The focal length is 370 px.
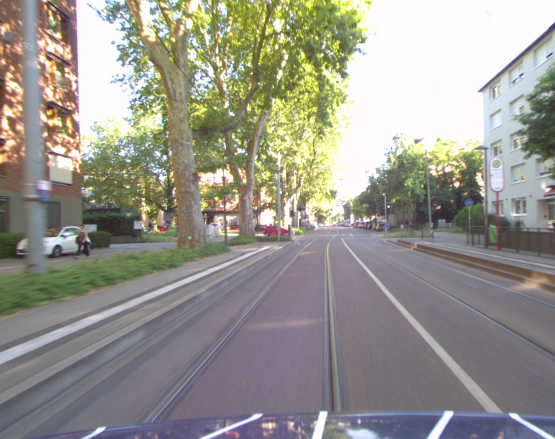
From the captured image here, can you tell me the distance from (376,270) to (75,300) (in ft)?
28.3

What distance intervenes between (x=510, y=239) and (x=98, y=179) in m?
64.9

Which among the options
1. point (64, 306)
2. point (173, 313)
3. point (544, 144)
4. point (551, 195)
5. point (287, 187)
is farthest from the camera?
point (287, 187)

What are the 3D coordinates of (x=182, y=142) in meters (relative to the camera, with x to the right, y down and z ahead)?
(-3.55, -3.01, 15.22)

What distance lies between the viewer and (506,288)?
821cm

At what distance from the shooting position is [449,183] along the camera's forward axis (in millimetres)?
59352

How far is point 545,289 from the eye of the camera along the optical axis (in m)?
7.24

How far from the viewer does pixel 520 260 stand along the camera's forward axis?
11.1 metres

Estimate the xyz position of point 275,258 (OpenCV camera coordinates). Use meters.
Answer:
(0.06, 1.69, 15.99)

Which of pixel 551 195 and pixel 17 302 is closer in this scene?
pixel 17 302

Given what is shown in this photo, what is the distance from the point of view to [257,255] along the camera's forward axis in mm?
15523

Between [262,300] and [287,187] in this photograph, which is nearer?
[262,300]

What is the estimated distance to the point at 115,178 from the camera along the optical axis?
62513mm

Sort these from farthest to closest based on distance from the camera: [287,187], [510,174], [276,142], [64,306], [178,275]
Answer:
[287,187], [276,142], [510,174], [178,275], [64,306]

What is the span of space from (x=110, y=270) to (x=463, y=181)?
54693 millimetres

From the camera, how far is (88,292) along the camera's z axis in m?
7.81

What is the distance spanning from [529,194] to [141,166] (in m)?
59.8

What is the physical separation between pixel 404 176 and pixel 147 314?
4741 centimetres

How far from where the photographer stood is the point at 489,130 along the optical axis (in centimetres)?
3414

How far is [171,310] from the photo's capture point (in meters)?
6.12

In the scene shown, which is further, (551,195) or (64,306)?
(551,195)

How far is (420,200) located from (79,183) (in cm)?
3837

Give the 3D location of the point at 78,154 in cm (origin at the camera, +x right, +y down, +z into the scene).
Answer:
(-1302, -432, 2692)
